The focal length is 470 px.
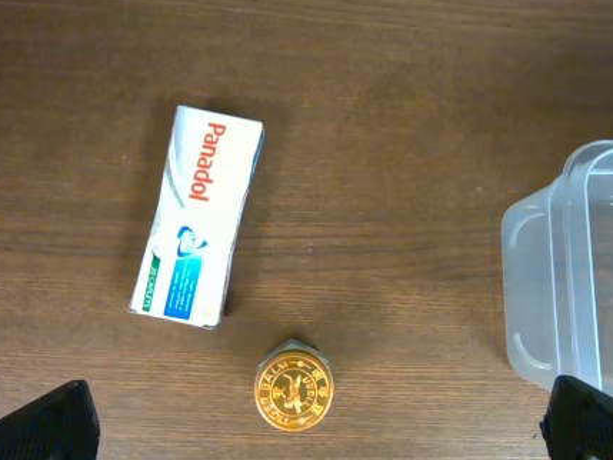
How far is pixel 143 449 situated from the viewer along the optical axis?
0.274 metres

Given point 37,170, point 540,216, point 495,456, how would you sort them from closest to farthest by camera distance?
1. point 540,216
2. point 495,456
3. point 37,170

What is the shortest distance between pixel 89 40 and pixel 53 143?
72 millimetres

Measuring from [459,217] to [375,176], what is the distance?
6.1 cm

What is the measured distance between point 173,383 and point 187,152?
138 millimetres

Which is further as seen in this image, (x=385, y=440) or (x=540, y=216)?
(x=385, y=440)

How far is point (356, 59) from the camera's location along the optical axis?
1.024ft

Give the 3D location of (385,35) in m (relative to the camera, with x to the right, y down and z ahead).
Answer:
(0.054, -0.132, 0.315)

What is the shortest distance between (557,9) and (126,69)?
299 mm

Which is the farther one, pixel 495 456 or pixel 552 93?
pixel 552 93

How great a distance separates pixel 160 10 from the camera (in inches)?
12.38

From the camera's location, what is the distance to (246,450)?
0.901 feet

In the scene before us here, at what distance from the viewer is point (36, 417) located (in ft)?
0.255

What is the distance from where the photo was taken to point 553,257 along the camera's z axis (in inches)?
8.49

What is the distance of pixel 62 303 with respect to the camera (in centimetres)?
28.5

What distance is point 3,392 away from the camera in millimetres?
277

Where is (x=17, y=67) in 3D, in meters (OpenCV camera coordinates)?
(-0.186, -0.105, 0.307)

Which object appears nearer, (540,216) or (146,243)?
(540,216)

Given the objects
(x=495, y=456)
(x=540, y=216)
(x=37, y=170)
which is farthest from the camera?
(x=37, y=170)

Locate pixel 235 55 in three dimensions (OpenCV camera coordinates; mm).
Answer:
(-47, -116, 311)

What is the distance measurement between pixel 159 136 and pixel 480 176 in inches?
8.28

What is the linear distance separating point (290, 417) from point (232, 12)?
258 mm

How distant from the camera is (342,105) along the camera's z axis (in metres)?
0.307
